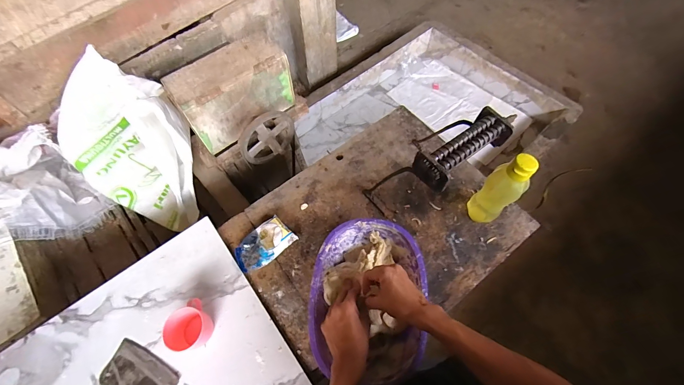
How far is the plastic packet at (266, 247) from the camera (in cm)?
68.0
